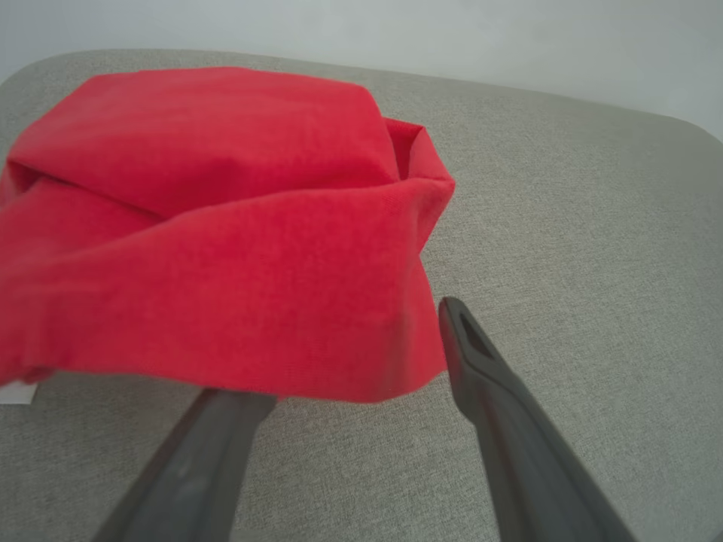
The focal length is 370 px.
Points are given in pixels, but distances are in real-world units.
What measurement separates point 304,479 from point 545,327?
6.33 inches

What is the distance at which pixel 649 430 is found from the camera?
0.637 ft

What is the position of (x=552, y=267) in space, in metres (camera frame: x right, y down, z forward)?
(0.129, -0.002, 0.245)

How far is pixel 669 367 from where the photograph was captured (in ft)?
0.73

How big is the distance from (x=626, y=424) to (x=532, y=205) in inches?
6.26

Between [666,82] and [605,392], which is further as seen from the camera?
[666,82]

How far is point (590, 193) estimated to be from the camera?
30.1cm

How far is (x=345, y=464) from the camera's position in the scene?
0.517ft

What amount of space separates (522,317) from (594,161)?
0.21m

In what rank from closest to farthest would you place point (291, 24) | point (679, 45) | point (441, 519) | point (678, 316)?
point (441, 519)
point (678, 316)
point (291, 24)
point (679, 45)

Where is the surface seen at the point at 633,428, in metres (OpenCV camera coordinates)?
(0.154, 0.089, 0.192)

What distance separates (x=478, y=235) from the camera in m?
0.24

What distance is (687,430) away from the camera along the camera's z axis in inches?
7.88

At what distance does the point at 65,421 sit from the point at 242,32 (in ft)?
1.24

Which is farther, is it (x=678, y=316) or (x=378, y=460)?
(x=678, y=316)

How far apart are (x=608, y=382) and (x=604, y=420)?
0.03m

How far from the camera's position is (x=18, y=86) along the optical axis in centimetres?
26.8

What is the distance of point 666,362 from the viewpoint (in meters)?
0.23

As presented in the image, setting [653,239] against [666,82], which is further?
[666,82]

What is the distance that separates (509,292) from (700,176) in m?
0.34

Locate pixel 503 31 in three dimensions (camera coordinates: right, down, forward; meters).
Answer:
(0.167, -0.281, 0.442)

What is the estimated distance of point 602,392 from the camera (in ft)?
0.66

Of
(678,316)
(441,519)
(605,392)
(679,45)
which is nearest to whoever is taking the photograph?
(441,519)
